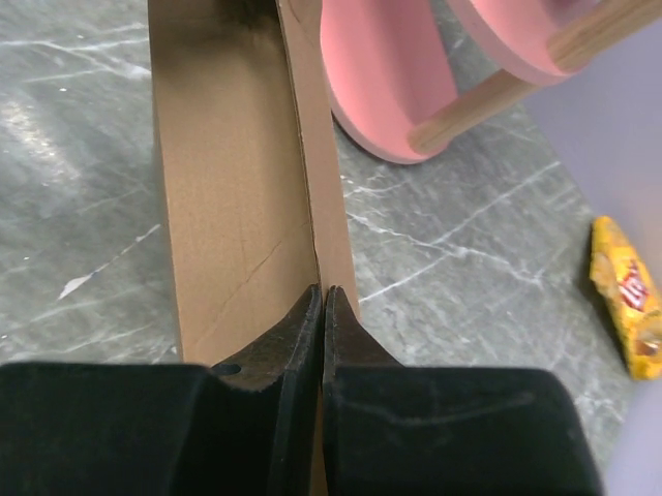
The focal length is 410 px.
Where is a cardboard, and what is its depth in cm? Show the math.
Position in the image: (246, 157)
Edge pixels: (164, 184), (336, 163)
Size in the image = √((336 − 164)² + (184 − 163)²) = 173 px
Real size ≈ 7.7 cm
Depth = focal length × real size ÷ size in the image = 410 × 7.7 ÷ 173 = 18.2 cm
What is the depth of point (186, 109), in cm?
18.0
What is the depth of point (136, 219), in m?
0.321
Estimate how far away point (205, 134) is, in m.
0.179
